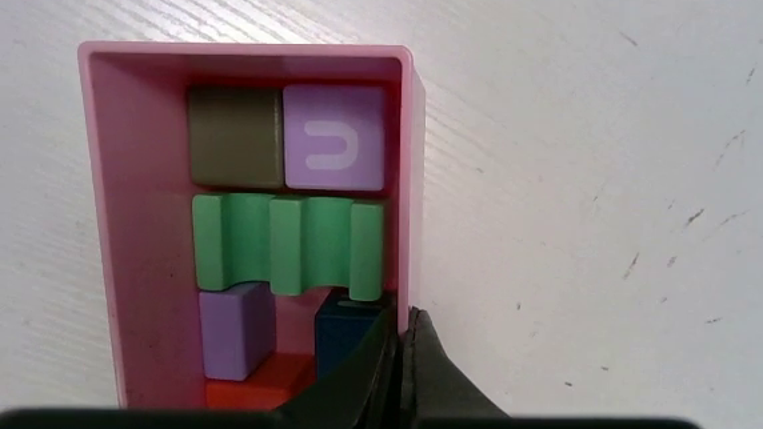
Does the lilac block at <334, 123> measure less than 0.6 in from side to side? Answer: No
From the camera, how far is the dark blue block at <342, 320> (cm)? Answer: It's 16.0 cm away.
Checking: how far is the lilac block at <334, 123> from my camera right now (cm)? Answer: Maybe 14.6 cm.
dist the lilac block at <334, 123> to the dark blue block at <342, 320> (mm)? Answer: I'd say 58 mm.
